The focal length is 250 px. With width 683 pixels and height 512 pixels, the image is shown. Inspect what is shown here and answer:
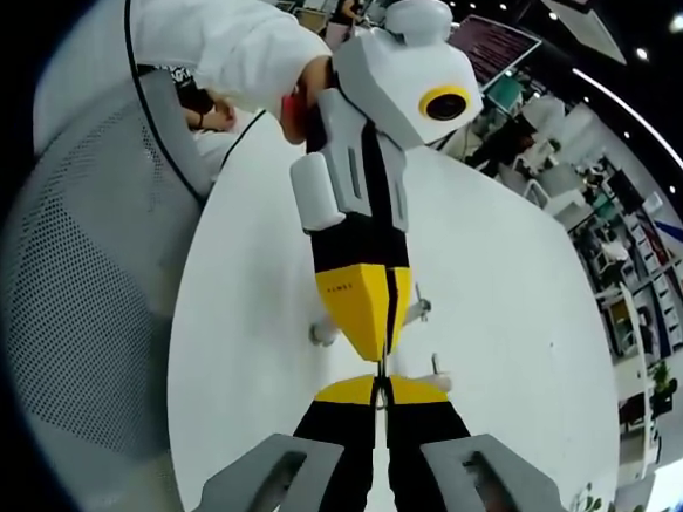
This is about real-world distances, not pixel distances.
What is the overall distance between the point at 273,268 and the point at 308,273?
0.037 m

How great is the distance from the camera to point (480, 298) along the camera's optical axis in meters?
0.323

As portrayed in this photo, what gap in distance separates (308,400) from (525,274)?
469mm

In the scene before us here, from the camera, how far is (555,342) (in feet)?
1.118

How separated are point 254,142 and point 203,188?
120 millimetres

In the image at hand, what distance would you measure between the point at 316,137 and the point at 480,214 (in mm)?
455

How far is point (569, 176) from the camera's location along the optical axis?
1.355m

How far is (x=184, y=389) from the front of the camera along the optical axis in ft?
0.509

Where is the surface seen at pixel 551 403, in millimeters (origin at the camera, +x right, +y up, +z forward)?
(357, -258, 258)

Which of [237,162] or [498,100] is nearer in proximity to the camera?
[237,162]

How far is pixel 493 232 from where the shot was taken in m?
0.438

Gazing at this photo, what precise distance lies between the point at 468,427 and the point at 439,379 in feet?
0.414

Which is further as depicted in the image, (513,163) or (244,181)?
(513,163)

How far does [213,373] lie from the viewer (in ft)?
0.568

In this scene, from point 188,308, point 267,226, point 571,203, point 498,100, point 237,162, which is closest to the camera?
point 188,308

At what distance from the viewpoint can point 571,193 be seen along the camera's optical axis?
2099mm

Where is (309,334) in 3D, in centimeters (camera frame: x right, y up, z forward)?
(-3.0, -7.2, 22.1)

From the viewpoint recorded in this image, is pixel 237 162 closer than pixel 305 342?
No

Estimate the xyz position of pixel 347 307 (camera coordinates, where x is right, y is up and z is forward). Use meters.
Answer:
(0.003, -0.024, 0.115)

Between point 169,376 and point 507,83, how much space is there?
6.452 feet

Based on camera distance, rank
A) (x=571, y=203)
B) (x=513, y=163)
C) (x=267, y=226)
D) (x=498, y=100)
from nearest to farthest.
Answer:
(x=267, y=226) → (x=498, y=100) → (x=513, y=163) → (x=571, y=203)

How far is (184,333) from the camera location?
181mm

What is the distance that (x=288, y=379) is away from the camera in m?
0.193
